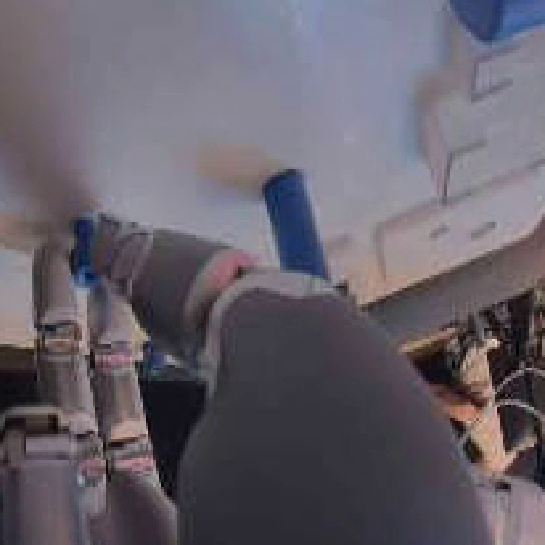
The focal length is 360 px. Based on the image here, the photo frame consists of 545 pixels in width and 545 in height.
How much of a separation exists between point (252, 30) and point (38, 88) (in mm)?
57

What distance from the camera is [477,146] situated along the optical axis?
0.444 feet

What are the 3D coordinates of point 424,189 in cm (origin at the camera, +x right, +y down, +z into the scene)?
(8.4, -3.9, 19.3)

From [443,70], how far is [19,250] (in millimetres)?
171

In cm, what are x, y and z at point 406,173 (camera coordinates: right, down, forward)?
(6.7, -4.1, 17.6)

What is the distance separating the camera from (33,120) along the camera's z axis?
0.083 meters

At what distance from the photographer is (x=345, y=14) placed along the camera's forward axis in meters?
0.096

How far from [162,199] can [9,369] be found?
0.222 meters

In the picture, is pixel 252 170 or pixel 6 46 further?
pixel 252 170

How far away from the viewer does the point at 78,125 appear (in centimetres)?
9.2

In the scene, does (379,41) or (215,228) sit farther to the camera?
(215,228)

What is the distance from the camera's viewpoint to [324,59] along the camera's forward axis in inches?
4.21

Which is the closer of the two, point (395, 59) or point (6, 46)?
point (6, 46)

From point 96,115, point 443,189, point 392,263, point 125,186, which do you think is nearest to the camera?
point 96,115

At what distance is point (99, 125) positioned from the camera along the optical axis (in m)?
0.096

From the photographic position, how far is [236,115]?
115mm

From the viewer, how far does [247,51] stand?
9.6 centimetres

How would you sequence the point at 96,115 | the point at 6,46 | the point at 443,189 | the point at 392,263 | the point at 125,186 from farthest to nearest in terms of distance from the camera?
the point at 392,263, the point at 443,189, the point at 125,186, the point at 96,115, the point at 6,46

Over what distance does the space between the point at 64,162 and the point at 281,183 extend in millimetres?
74

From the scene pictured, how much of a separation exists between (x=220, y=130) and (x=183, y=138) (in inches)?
0.49

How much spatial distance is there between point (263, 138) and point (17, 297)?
0.441 feet

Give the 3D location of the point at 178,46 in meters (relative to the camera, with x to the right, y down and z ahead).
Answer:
(-0.022, -0.048, 0.087)

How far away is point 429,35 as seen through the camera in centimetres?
10.9
